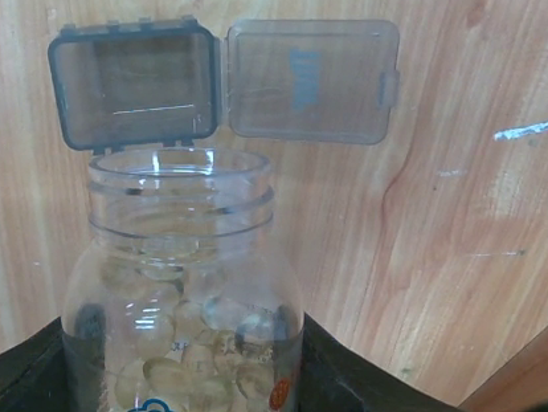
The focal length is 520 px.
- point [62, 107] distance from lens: 12 centimeters
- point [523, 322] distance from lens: 23 centimeters
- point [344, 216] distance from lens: 18 centimeters
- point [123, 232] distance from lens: 9 centimeters
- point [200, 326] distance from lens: 9 centimeters
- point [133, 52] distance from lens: 14 centimeters
